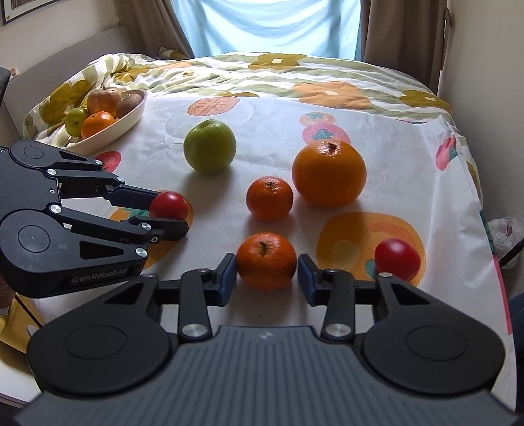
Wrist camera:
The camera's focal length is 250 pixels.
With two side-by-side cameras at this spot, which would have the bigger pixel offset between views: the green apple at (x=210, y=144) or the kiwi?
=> The green apple
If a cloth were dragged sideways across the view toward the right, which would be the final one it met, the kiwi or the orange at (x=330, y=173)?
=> The orange
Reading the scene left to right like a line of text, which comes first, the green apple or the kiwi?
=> The kiwi
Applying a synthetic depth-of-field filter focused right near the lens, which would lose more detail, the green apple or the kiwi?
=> The kiwi
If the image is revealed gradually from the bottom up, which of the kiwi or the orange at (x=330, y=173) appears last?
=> The kiwi
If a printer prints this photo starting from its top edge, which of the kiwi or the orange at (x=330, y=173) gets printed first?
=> The kiwi
